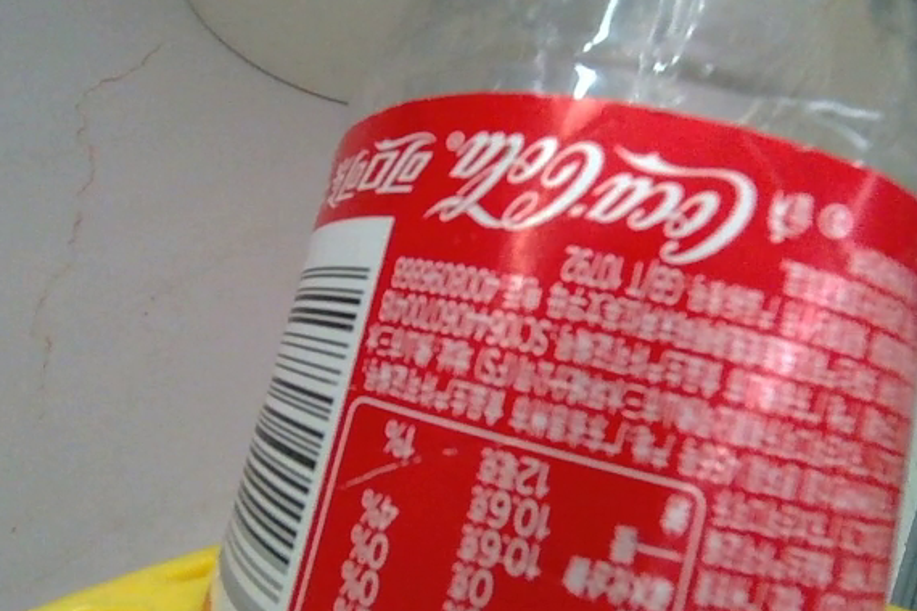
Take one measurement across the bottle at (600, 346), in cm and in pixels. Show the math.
True size ~ 6.1 cm
Edges: (296, 297), (914, 397)
Apparent size = sqrt((914 - 296)**2 + (397 - 297)**2) = 626 px
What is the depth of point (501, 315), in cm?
5.3
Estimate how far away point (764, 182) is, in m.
0.053
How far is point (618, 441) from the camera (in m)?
0.050
